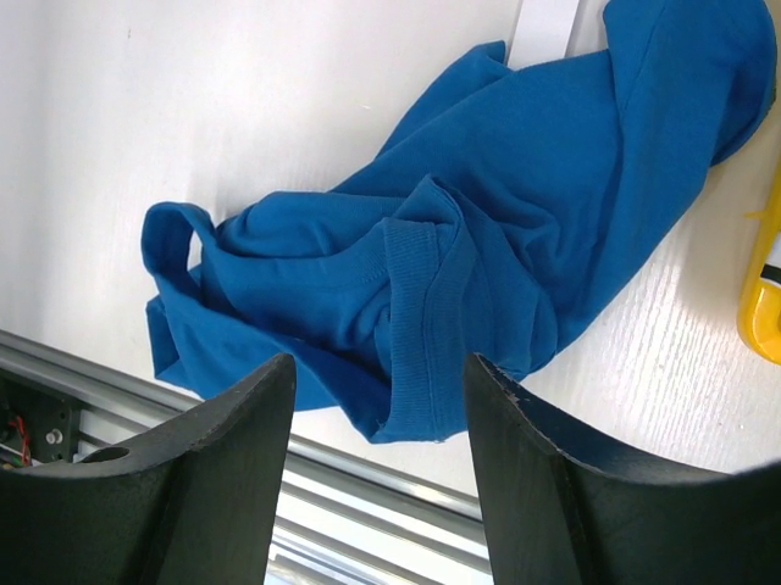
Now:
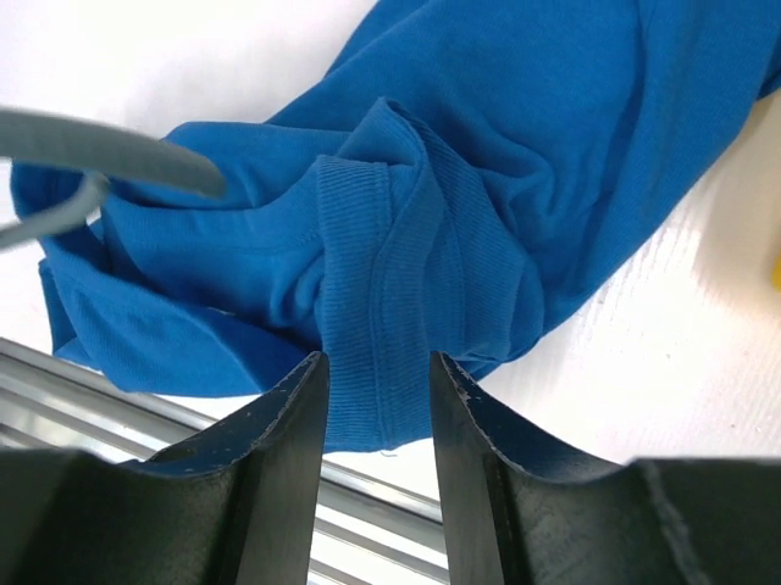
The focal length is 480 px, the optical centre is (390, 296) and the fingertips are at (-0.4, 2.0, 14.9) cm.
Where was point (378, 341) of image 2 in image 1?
[431, 352]
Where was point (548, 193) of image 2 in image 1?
[555, 239]
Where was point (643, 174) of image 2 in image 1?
[628, 224]
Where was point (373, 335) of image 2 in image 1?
[426, 348]
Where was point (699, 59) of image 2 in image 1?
[665, 137]
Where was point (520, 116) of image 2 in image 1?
[531, 182]
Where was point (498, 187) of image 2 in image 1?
[516, 236]
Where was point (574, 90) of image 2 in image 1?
[571, 163]
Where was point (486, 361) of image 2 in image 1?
[513, 372]
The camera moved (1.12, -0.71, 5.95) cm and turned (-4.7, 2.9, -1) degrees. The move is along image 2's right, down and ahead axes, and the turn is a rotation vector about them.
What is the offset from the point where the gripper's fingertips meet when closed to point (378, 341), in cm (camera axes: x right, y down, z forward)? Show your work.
Match in image 1: (431, 352)
Lens distortion: small
Without the rotation = (431, 352) rotated by (4.7, -2.9, 1) degrees = (406, 313)
Disparity in x = 406 - 378 = 28 px
Pixels from centre = 406 - 390 = 16 px
Depth = (focal length · move right - pixels from centre · move ahead) / disparity = (480 · 1.12 - 16 · 5.95) / 28 = (537.6 - 95.2) / 28 = 442.4 / 28 = 15.8 cm
Right of the camera = (x - centre x) · depth / focal length = (378 - 390) · 15.8 / 480 = -0.4 cm
Down from the camera = (y - centre y) · depth / focal length = (341 - 296) · 15.8 / 480 = 1.5 cm
From the fingertips = (right, down, depth) - fingertips = (-0.4, 1.5, 15.8) - (-0.4, 2.0, 14.9) = (0.0, -0.5, 0.9) cm
Between the fingers? maybe
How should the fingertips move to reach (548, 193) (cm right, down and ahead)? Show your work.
Match in image 1: (555, 239)
Lens distortion: small, but there's too little parallax to triangulate reliably
Depth by eye ≈ 19.3 cm
Right of the camera = (x - centre x) · depth / focal length = (548 - 390) · 19.3 / 480 = 6.4 cm
Down from the camera = (y - centre y) · depth / focal length = (193 - 296) · 19.3 / 480 = -4.1 cm
From the fingertips = (right, down, depth) - fingertips = (6.4, -4.1, 19.3) - (-0.4, 2.0, 14.9) = (6.8, -6.1, 4.4) cm
Between the fingers? no
